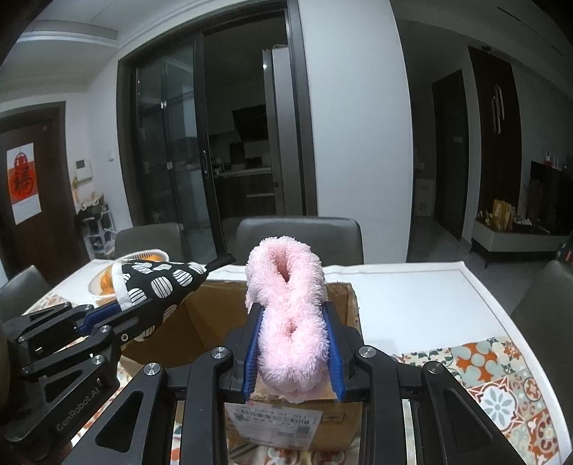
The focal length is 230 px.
between the spot at (379, 278) and the spot at (365, 166) which is further from camera
(A) the spot at (365, 166)
(B) the spot at (379, 278)
=> (A)
For the spot at (308, 104) and the spot at (428, 299), whose distance to the camera is larger?
(A) the spot at (428, 299)
(B) the spot at (308, 104)
=> (B)
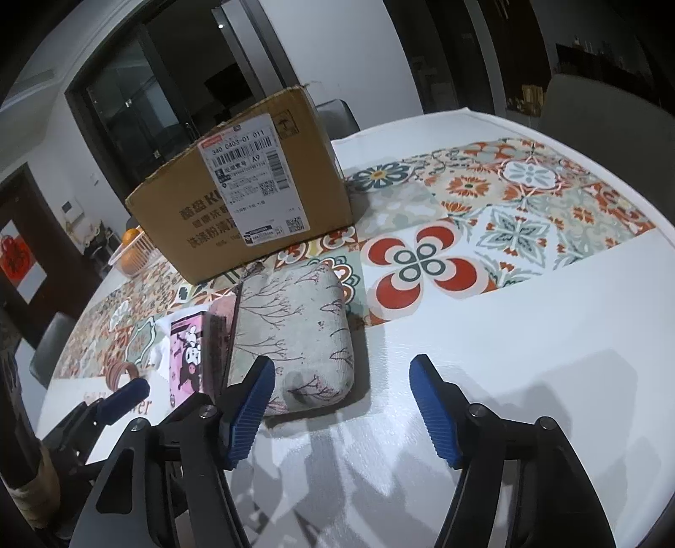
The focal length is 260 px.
between the spot at (437, 275) and the spot at (368, 264) which is further from camera
(A) the spot at (437, 275)
(B) the spot at (368, 264)
=> (B)
For the spot at (226, 142) and the spot at (214, 260), whose distance to the camera is larger?
(A) the spot at (226, 142)
(B) the spot at (214, 260)
=> (B)
